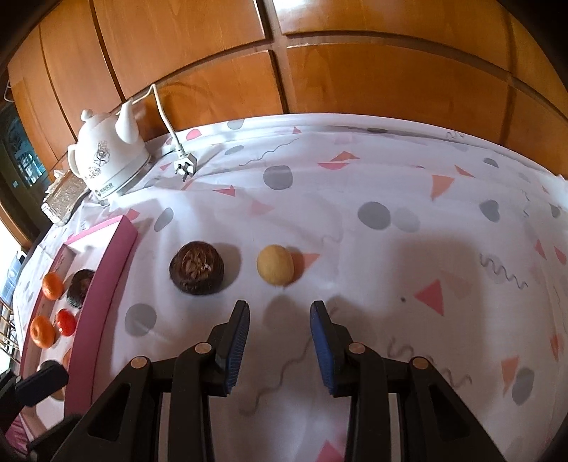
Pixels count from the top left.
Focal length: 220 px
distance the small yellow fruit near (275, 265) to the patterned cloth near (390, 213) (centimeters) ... 12
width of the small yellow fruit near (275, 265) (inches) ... 1
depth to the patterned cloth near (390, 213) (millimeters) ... 176
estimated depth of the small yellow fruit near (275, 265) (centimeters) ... 14
